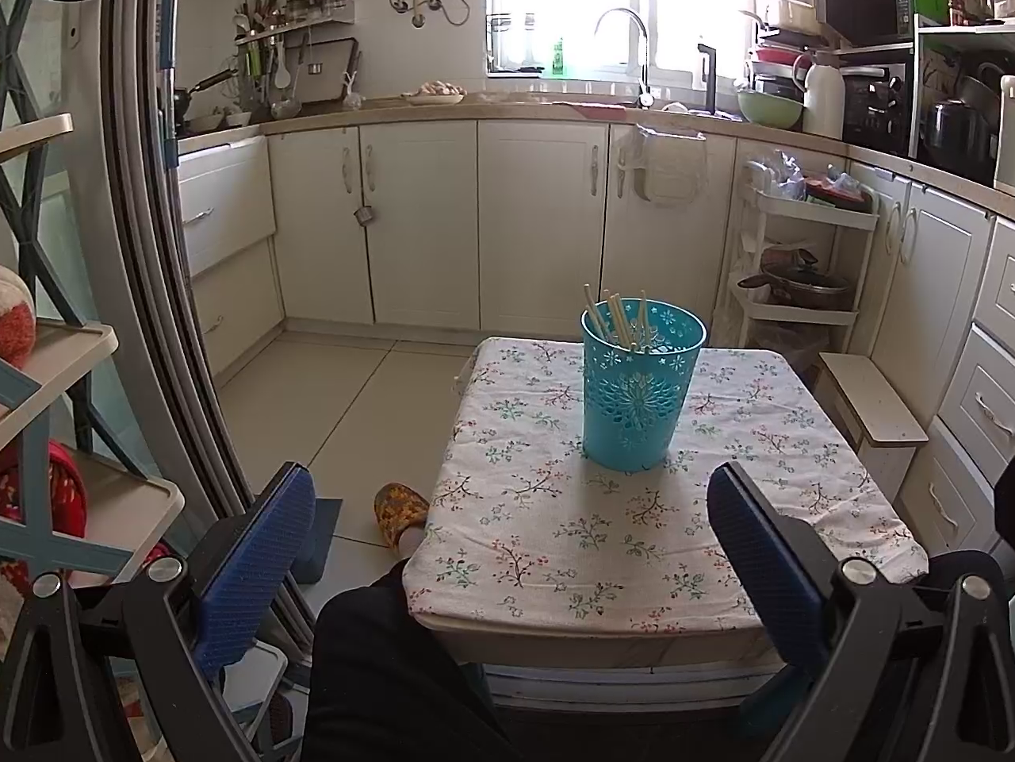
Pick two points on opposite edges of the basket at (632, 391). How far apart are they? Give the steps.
Actual size ≈ 10.7 cm
Edge pixels: (584, 387), (688, 385)
Size in the image = sqrt((688 - 584)^2 + (387 - 385)^2) = 104 px
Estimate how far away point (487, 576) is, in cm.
38.2
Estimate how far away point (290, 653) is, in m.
0.611
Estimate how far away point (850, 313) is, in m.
1.095
